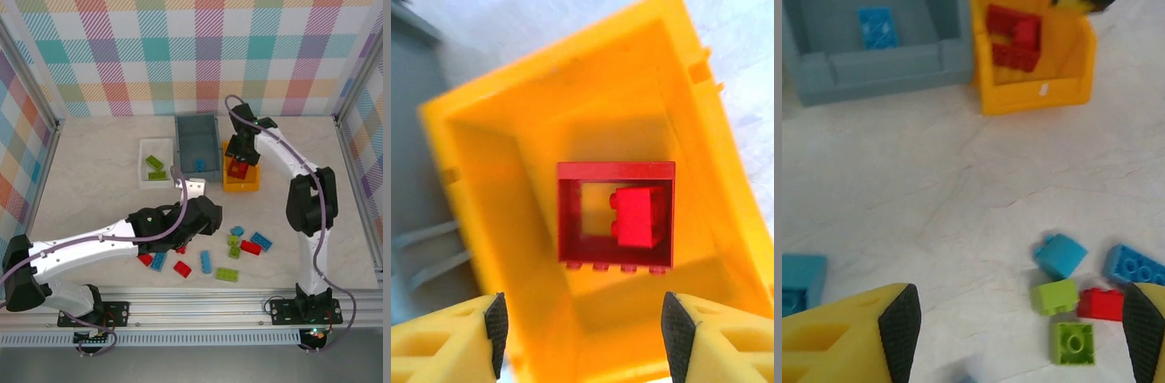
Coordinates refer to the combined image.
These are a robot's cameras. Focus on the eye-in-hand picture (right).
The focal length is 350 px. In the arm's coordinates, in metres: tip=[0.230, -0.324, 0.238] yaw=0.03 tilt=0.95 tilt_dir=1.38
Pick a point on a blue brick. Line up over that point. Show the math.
Blue brick: pixel (1060, 253)
Spot straight below the gripper: (942, 329)
Offset right in the picture: about 0.092 m
Offset up in the picture: about 0.059 m
Picture right, in the arm's axes = (cos(yaw), sin(yaw)) = (cos(0.03), sin(0.03)) = (1.000, 0.030)
Picture up, in the arm's axes = (-sin(yaw), cos(yaw)) = (-0.030, 1.000)
Move = offset right * picture right + offset up * picture up = 0.092 * (1.000, 0.030) + 0.059 * (-0.030, 1.000) = (0.090, 0.062) m
Goal = tip + move = (0.230, -0.324) + (0.090, 0.062) = (0.320, -0.262) m
Distance to move = sqrt(0.090^2 + 0.062^2) = 0.109 m
Lined up before moving (within 0.02 m)? 0.109 >= 0.02, so no
